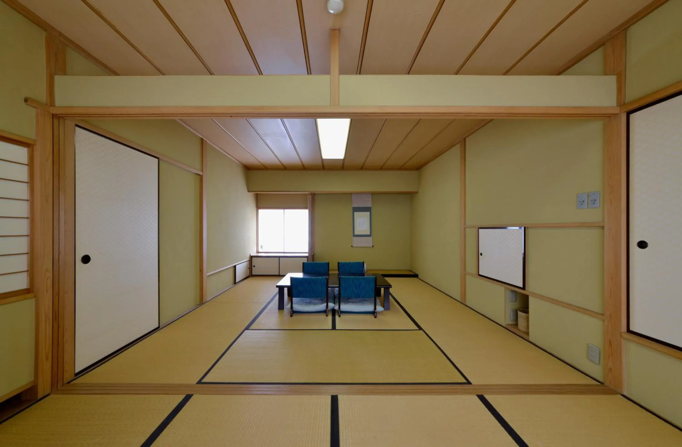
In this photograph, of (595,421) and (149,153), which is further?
(149,153)

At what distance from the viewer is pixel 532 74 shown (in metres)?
2.55

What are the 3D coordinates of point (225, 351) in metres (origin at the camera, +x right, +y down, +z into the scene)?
(-1.16, 1.29, 2.63)

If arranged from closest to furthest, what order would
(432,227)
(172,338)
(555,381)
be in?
(555,381)
(172,338)
(432,227)

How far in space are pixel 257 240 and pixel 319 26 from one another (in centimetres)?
619

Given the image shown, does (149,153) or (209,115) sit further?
(149,153)

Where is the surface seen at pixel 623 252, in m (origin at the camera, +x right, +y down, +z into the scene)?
(2.08, 0.22, 1.93)

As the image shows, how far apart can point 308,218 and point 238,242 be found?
1932mm

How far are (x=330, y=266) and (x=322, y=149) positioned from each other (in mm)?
3512

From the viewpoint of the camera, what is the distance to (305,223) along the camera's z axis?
24.7ft

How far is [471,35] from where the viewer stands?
6.41 feet

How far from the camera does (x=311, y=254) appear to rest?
7.06m

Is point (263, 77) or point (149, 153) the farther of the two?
point (149, 153)

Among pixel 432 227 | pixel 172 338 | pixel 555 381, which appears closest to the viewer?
pixel 555 381

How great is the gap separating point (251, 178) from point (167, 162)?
3.20 metres

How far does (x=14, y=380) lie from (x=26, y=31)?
2403 mm

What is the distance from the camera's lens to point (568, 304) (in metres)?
2.38

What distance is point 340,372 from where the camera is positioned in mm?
2248

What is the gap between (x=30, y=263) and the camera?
190 centimetres

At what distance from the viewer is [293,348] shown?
2688 mm

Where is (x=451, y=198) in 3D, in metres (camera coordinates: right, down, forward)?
(1.99, -0.46, 4.73)

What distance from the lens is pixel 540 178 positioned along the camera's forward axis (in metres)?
2.68

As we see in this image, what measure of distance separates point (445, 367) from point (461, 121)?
3.00m
